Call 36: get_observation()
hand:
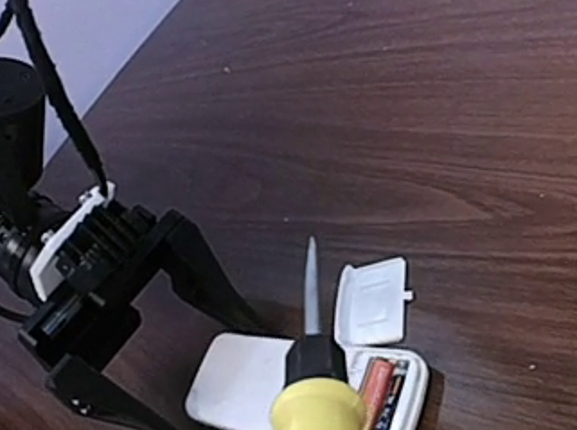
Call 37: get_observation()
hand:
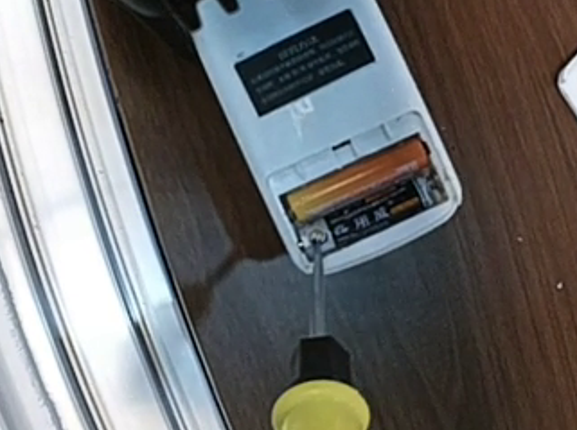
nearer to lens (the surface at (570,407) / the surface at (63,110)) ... surface at (63,110)
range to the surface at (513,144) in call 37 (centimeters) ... 25
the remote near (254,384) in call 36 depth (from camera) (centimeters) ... 30
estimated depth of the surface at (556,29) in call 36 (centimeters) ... 36
